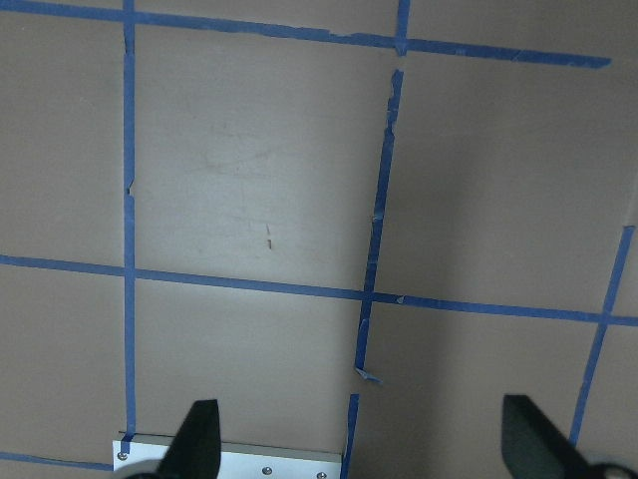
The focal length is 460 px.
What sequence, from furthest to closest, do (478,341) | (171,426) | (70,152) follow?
(171,426), (478,341), (70,152)

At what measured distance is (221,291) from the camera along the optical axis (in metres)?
0.470

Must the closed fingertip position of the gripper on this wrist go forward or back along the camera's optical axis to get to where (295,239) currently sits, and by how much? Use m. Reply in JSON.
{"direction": "forward", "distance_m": 0.294}

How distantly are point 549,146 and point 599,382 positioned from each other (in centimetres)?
25.9

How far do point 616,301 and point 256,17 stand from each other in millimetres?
440

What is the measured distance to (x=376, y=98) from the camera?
41.8cm

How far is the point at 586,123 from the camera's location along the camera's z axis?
419 mm

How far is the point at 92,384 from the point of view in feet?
1.642

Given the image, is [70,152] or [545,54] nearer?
[545,54]

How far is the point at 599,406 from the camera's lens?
0.495m

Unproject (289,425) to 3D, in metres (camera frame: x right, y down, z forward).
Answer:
(-0.035, 0.203, 0.509)

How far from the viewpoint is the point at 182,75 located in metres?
0.416

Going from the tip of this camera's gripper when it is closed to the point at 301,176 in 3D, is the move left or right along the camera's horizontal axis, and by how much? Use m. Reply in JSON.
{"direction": "left", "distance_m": 0.031}

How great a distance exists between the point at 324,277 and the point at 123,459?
0.306 m

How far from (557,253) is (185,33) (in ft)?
1.324

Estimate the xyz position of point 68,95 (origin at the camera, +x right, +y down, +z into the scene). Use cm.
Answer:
(-23.2, -13.4, 42.3)

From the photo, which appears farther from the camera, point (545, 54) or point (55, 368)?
point (55, 368)

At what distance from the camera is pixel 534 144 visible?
425 millimetres

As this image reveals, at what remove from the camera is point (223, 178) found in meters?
0.440

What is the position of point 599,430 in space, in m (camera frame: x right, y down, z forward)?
(0.303, 0.207, 0.503)

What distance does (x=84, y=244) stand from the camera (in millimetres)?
460

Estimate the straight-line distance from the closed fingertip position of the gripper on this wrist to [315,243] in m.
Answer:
0.300

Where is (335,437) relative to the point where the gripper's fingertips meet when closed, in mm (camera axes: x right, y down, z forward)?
(3, 160, 351)

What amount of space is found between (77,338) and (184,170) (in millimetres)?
218

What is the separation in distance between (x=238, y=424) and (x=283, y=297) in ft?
0.522

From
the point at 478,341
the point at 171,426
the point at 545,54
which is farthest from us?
the point at 171,426

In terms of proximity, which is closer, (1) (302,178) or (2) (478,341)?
(1) (302,178)
